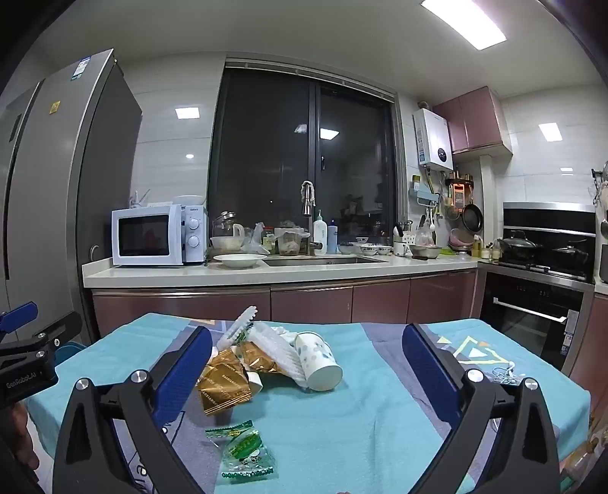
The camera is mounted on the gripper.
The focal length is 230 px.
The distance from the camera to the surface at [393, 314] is 104.2 centimeters.
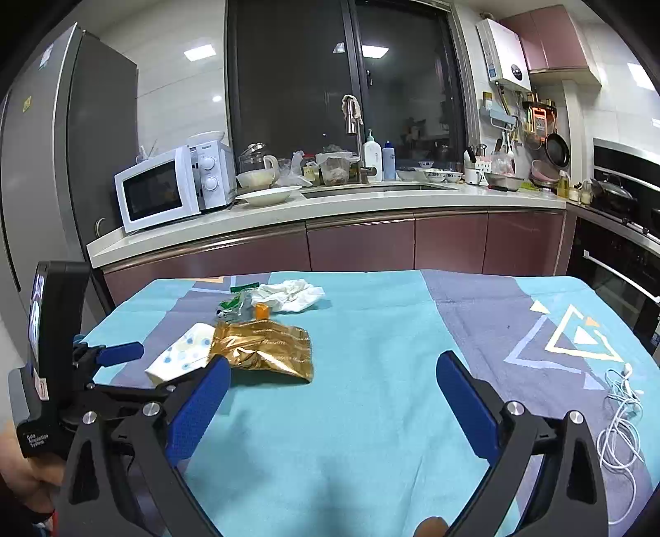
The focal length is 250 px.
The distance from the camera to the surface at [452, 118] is 127.5 centimeters.
